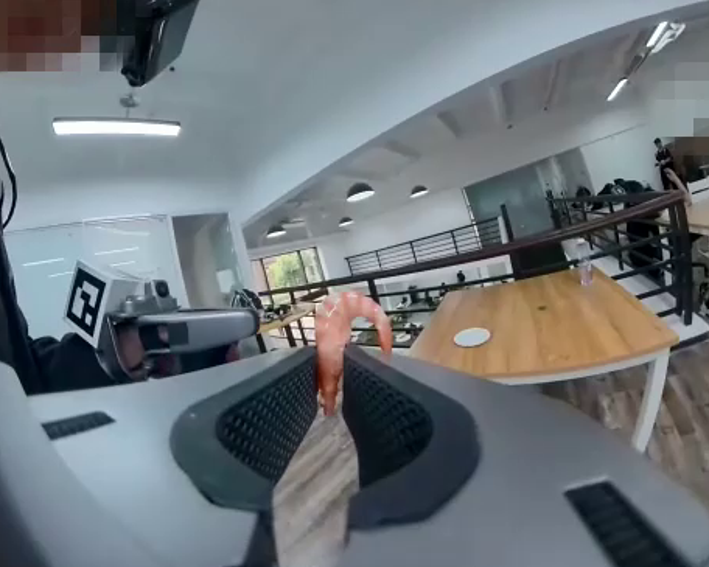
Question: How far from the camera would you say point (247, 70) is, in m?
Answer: Around 1.70 m.

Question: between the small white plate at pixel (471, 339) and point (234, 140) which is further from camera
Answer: Point (234, 140) is the more distant one.

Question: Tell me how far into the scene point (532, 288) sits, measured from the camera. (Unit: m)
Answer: I'd say 1.20 m.

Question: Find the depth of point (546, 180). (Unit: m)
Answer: Estimated at 4.63 m.

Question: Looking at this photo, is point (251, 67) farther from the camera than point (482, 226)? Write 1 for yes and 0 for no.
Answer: 0

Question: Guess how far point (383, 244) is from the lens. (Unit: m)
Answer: Looks like 7.53 m.

